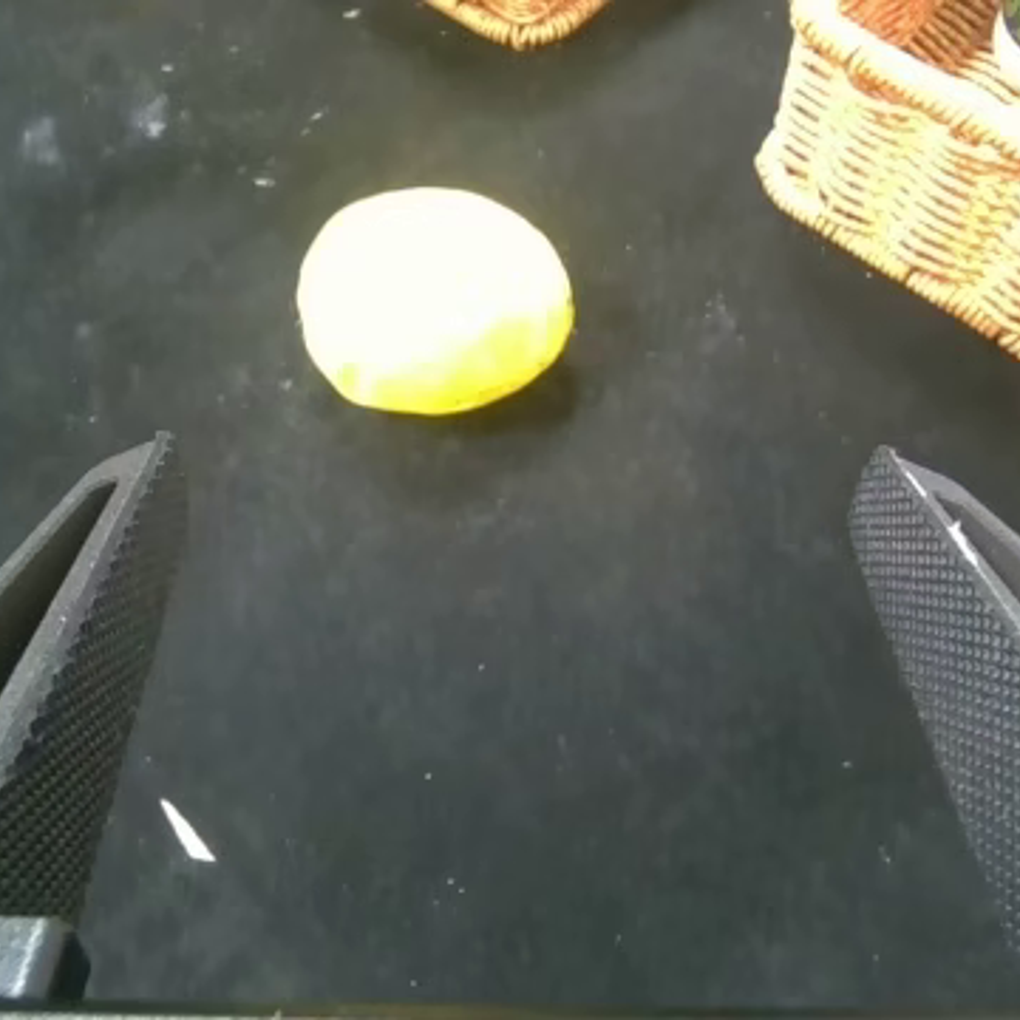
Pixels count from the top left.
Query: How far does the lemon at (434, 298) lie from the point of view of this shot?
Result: 252 mm.
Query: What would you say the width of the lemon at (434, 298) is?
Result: 81 mm.
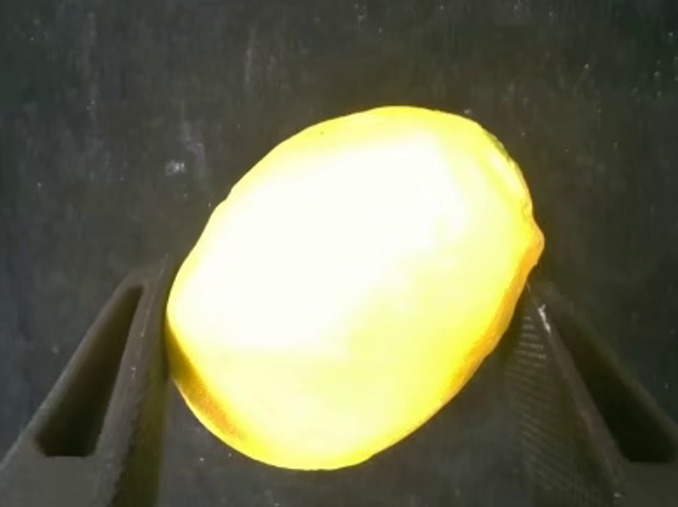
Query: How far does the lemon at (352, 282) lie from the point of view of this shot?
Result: 93 mm.
